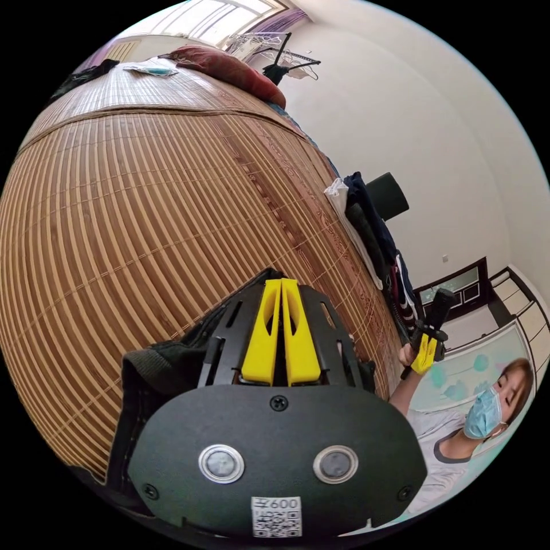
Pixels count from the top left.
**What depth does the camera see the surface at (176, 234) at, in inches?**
approx. 6 in

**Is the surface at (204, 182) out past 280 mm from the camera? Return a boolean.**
false

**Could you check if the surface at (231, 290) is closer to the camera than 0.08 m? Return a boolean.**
false

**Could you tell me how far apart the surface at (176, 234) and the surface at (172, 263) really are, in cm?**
approx. 3 cm

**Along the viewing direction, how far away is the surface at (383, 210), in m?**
approx. 1.90 m

